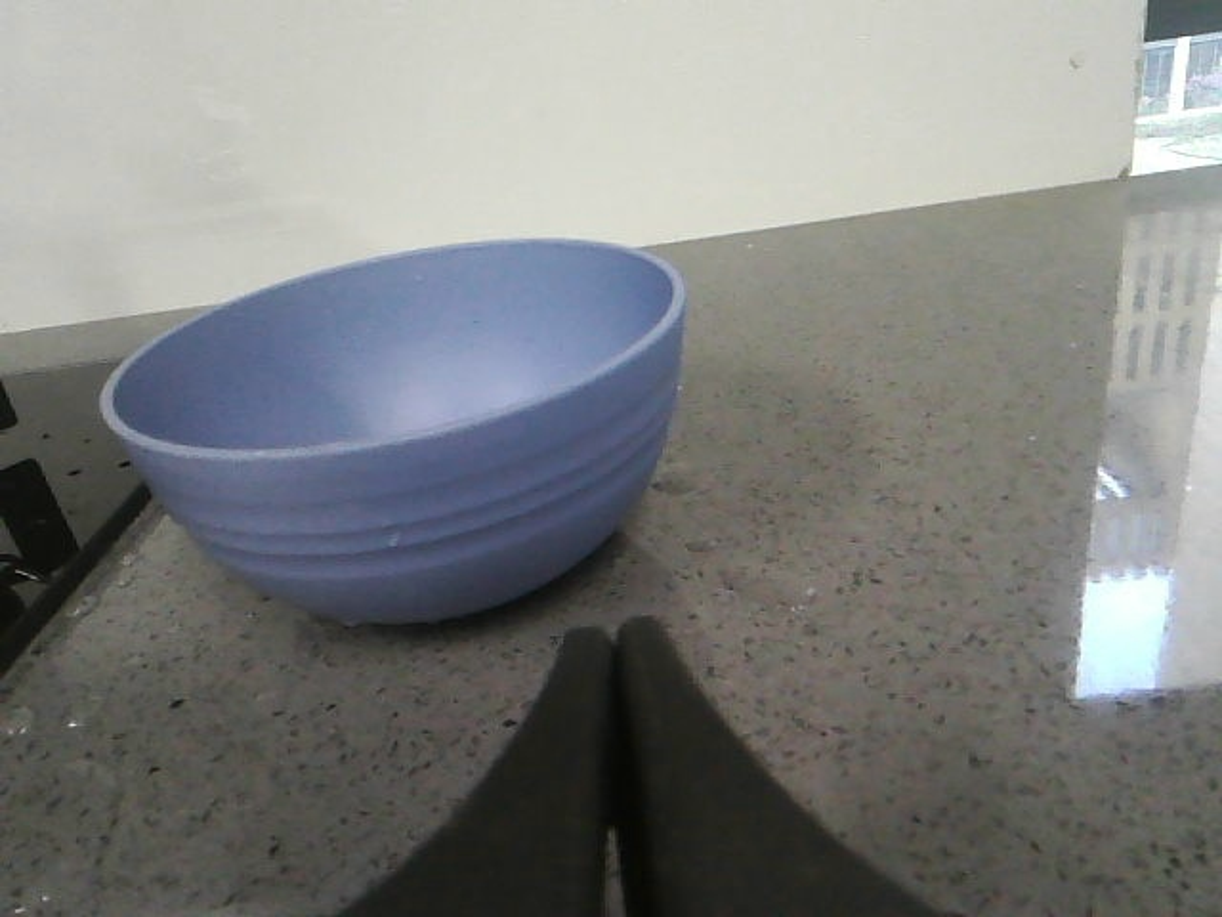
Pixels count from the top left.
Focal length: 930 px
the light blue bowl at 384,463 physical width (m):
0.12
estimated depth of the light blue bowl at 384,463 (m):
0.19
